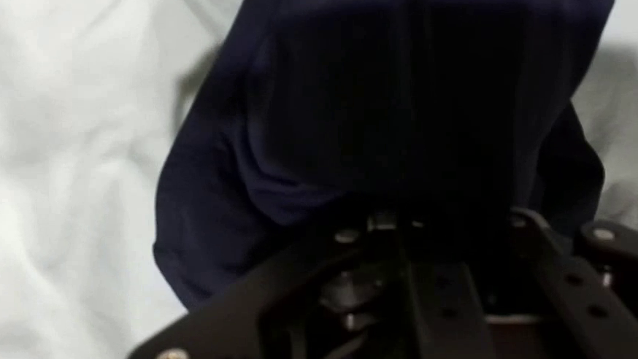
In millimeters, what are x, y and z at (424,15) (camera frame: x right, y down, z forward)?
(27, -42, 135)

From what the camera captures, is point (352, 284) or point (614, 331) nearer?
point (614, 331)

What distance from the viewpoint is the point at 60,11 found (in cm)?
24.9

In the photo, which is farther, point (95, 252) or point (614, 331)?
point (95, 252)

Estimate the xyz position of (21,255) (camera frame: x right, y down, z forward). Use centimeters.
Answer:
(-14.3, 3.6, 26.8)

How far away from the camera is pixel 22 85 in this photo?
25.5cm

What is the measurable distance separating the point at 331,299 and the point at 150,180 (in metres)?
0.166

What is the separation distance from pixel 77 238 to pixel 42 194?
2.6 cm

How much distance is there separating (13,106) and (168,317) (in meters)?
0.124

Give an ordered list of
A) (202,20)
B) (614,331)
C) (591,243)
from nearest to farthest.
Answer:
(614,331) → (591,243) → (202,20)

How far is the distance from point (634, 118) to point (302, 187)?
0.194 meters

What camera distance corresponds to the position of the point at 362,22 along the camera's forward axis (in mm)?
137

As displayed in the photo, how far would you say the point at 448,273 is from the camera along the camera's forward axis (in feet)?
0.332

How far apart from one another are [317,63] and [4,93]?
0.186 meters

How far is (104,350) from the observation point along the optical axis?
276mm

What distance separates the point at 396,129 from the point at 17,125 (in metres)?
0.202

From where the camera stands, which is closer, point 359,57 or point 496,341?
point 496,341

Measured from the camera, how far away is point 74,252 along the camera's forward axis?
0.877 feet

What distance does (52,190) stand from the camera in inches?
10.33

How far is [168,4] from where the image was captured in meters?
0.247

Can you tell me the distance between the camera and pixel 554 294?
0.313ft

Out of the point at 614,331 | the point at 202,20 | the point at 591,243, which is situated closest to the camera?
the point at 614,331

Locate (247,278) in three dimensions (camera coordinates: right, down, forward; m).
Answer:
(-0.014, 0.020, 0.108)
